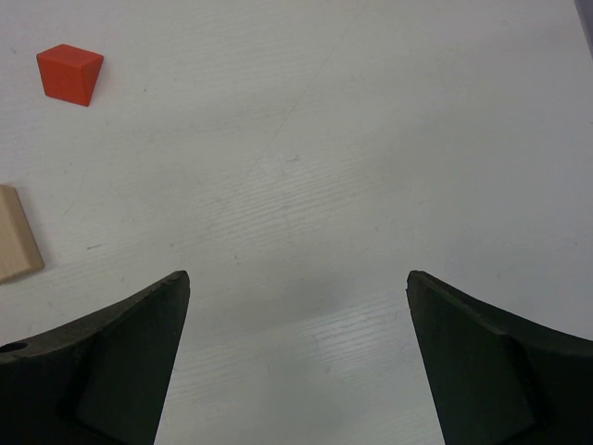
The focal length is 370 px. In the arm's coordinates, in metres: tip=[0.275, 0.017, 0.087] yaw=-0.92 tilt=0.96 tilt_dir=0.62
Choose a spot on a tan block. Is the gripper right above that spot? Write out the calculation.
Tan block: at (19, 252)
Going straight down, the gripper lands at: (294, 266)
Error right in the image ~ -0.172 m
Error up in the image ~ 0.007 m
Image right, in the arm's axes = (cos(yaw), sin(yaw)) = (cos(-0.92), sin(-0.92)) = (0.606, -0.796)
Image up, in the arm's axes = (-sin(yaw), cos(yaw)) = (0.796, 0.606)
Move = error right * image right + error up * image up = -0.172 * (0.606, -0.796) + 0.007 * (0.796, 0.606) = (-0.099, 0.141) m
New position = tip + move = (0.275, 0.017) + (-0.099, 0.141) = (0.176, 0.158) m
Distance to move = sqrt((-0.099)**2 + 0.141**2) = 0.172 m
Lined up (within 0.02 m)? 0.172 >= 0.02, so no
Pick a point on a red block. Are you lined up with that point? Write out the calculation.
Red block: at (69, 69)
Going straight down, the gripper lands at: (294, 266)
Error right in the image ~ -0.146 m
Error up in the image ~ 0.125 m
Image right, in the arm's axes = (cos(yaw), sin(yaw)) = (cos(-0.92), sin(-0.92)) = (0.606, -0.796)
Image up, in the arm's axes = (-sin(yaw), cos(yaw)) = (0.796, 0.606)
Move = error right * image right + error up * image up = -0.146 * (0.606, -0.796) + 0.125 * (0.796, 0.606) = (0.011, 0.192) m
New position = tip + move = (0.275, 0.017) + (0.011, 0.192) = (0.286, 0.209) m
Distance to move = sqrt(0.011**2 + 0.192**2) = 0.192 m
Lined up (within 0.02 m)? 0.192 >= 0.02, so no
